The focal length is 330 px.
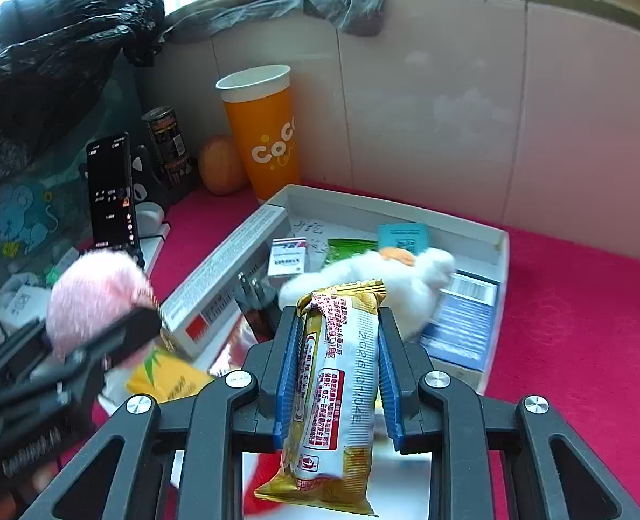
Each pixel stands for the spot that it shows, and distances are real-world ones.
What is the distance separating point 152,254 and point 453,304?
34.0cm

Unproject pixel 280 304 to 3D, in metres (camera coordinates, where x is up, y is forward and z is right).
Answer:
(-0.029, 0.217, -0.026)

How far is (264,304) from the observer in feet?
0.738

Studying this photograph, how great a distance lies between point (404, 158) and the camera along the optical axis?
0.362 meters

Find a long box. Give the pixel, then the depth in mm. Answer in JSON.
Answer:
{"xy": [226, 276], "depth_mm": 285}

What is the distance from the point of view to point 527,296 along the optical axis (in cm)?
26.8

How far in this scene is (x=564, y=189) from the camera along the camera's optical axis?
0.277 metres

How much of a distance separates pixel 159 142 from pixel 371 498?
49.4cm

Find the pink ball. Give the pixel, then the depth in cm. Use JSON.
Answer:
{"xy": [94, 292], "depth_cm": 13.3}

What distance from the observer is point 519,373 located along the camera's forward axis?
0.219 metres

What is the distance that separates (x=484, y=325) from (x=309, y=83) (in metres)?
0.322

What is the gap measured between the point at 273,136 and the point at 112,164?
20.4cm

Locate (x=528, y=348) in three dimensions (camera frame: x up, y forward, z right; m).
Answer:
(-0.077, 0.232, 0.173)

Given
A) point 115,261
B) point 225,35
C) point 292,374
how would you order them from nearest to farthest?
1. point 292,374
2. point 115,261
3. point 225,35

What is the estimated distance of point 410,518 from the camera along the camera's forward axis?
0.522 ft

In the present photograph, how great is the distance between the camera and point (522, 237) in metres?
0.326

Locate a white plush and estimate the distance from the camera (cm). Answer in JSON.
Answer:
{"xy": [424, 270], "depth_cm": 19.0}

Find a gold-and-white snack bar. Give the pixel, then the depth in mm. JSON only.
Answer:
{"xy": [334, 400], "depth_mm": 90}

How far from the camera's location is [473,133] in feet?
0.981

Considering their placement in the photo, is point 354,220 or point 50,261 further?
point 50,261

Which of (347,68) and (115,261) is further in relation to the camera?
(347,68)
